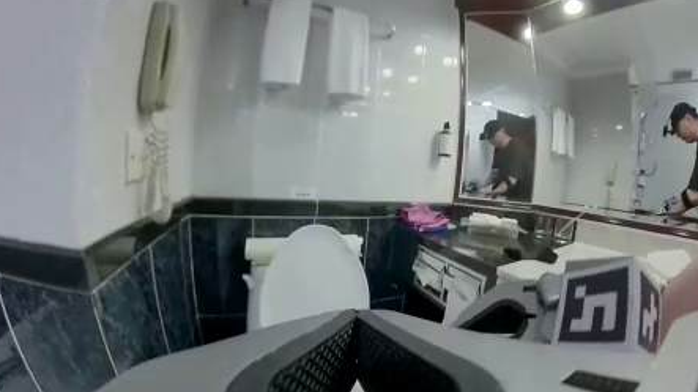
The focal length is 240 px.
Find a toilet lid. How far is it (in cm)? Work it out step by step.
Pixel: (314, 276)
Edges: (263, 280), (359, 263)
Span in pixels = √((359 − 263)² + (280 − 263)²) = 97 px
True span ≈ 30.3 cm
Distance from the camera = focal length × true span ÷ span in pixels = 240 × 30.3 ÷ 97 = 75.0 cm
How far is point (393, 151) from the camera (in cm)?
101.1
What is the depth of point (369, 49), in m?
0.921
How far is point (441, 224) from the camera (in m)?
0.953
